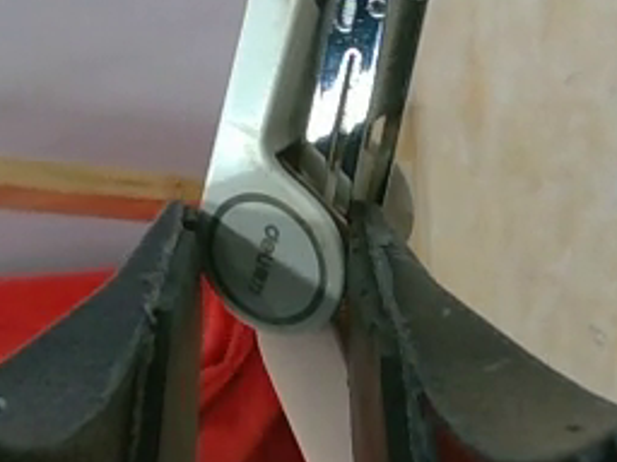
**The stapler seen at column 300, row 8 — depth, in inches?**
It's roughly 4.9 inches from the lens.

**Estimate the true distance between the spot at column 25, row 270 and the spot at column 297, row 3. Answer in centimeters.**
approx 57.4 centimeters

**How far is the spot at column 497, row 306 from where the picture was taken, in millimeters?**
Around 387 millimeters.

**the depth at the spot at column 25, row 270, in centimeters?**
66.1 centimeters from the camera.

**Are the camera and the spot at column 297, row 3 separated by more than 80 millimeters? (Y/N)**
Y

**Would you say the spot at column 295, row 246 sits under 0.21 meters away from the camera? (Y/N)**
Y

